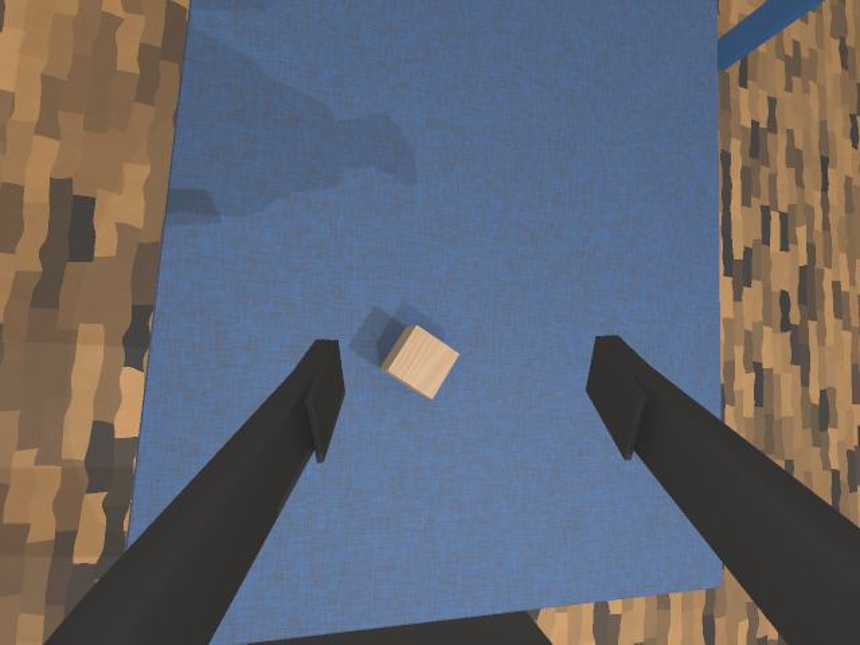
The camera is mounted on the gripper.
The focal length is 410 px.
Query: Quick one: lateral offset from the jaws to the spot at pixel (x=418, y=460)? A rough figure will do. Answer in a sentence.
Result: The lateral shift required before the jaws line up with the spot at pixel (x=418, y=460) is 2cm to the left.
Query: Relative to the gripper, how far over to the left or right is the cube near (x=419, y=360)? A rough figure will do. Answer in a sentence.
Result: Centering the tool tip on the cube near (x=419, y=360) calls for a sideways translation of 2cm to the left.
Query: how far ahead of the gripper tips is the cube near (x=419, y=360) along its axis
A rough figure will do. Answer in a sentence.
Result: Along the tool axis, the cube near (x=419, y=360) sits beyond the tool tip by 16cm.
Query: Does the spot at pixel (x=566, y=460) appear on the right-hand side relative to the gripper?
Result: yes
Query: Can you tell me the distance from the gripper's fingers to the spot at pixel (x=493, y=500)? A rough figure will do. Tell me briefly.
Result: Distance from the fingertips to the spot at pixel (x=493, y=500): 30cm.
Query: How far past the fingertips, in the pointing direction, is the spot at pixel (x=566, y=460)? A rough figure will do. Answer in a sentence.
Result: Only counting the approach direction, the spot at pixel (x=566, y=460) is forward of the fingertip plane by 19cm.
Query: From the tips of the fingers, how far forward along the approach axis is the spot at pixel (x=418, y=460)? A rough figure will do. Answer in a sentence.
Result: Projected onto the approach axis, the distance from the fingertips to the spot at pixel (x=418, y=460) comes to 16cm.
